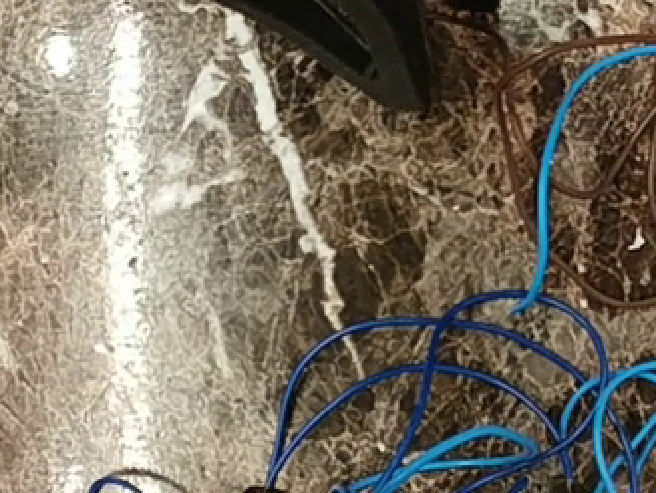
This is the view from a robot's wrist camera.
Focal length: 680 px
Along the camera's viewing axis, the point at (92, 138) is 18.7 cm out.
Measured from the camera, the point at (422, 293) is 17.0 cm away.
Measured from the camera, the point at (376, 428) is 16.9 cm away.
